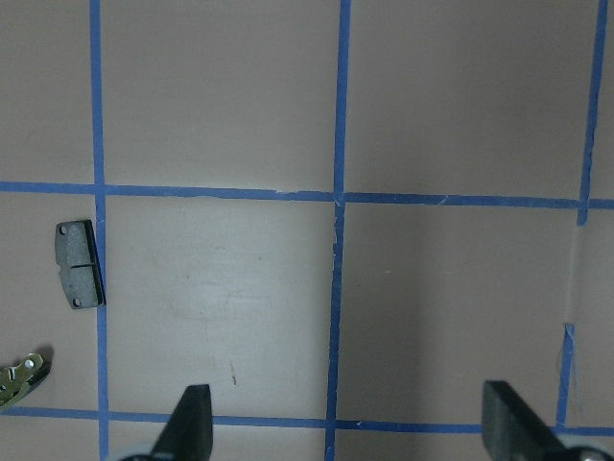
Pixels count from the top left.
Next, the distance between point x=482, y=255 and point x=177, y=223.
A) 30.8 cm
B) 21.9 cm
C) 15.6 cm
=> A
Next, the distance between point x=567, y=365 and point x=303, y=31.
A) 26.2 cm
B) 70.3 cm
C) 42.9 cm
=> C
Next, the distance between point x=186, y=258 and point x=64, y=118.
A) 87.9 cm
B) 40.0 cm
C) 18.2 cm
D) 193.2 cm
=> C
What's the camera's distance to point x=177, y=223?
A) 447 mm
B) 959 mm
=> A
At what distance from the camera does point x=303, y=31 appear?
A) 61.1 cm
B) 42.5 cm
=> B
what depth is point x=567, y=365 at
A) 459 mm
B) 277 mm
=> A
